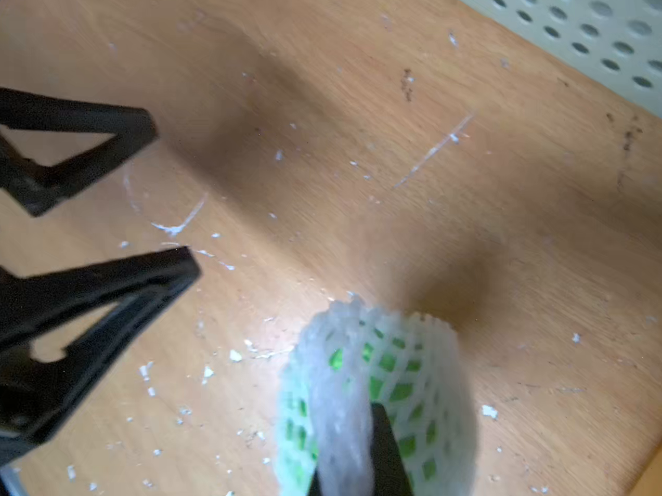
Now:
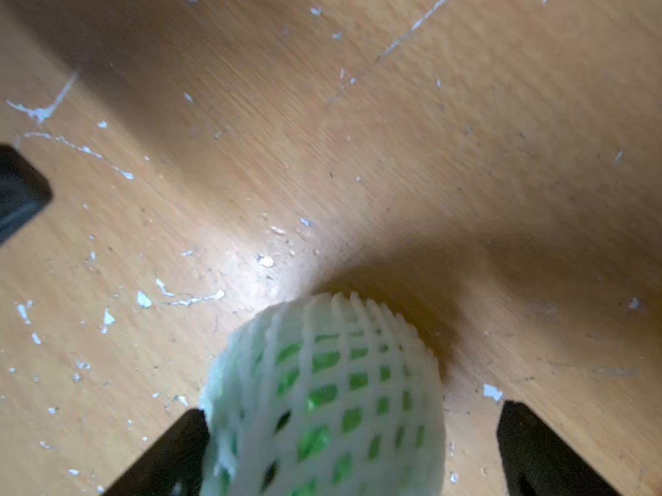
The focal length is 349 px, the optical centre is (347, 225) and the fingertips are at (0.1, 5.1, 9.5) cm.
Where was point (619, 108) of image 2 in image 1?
[543, 212]
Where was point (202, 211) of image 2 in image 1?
[279, 289]
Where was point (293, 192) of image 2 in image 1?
[341, 273]
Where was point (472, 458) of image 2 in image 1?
[482, 468]
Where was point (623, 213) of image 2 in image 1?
[556, 276]
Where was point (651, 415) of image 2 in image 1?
[603, 421]
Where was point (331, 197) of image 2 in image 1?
[367, 275]
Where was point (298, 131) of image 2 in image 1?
[344, 234]
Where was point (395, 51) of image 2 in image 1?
[403, 184]
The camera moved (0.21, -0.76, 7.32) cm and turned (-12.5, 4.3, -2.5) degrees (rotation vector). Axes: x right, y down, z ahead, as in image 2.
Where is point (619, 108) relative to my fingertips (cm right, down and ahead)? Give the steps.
Same point in image 1: (543, 212)
Lens distortion: small
Corrected for the turn = (543, 212) rotated by (12.5, -4.3, 2.5) degrees = (517, 144)
Parallax in x = 517 − 619 = -102 px
Pixels from centre = 517 − 347 = 170 px
Depth = (focal length × move right − pixels from centre × move ahead) / parallax = (349 × 0.21 − 170 × 7.32) / (-102) = (73.29 − 1244.4) / (-102) = -1171.11 / (-102) = 11.5 cm
Right of the camera ≈ 8.9 cm
Down from the camera ≈ -3.6 cm
Offset = (right, down, depth) − fingertips = (8.9, -3.6, 11.5) − (0.1, 5.1, 9.5) = (8.8, -8.7, 2.0) cm
Would the fingertips close on that exact spot? no
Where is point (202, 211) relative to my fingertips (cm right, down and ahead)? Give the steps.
Same point in image 1: (279, 289)
Lens distortion: small
Corrected for the turn = (279, 289) rotated by (12.5, -4.3, 2.5) degrees = (251, 209)
Parallax in x = 251 − 202 = 49 px
Pixels from centre = 251 − 347 = -96 px
Depth = (focal length × move right − pixels from centre × move ahead) / parallax = (349 × 0.21 − (-96) × 7.32) / 49 = (73.29 − (-702.72)) / 49 = 776.01 / 49 = 15.8 cm
Right of the camera = (x − centre x) × depth / focal length = (202 − 347) × 15.8 / 349 = -6.6 cm
Down from the camera = (y − centre y) × depth / focal length = (211 − 225) × 15.8 / 349 = -0.6 cm
Offset = (right, down, depth) − fingertips = (-6.6, -0.6, 15.8) − (0.1, 5.1, 9.5) = (-6.7, -5.7, 6.3) cm
Would the fingertips close on that exact spot? no
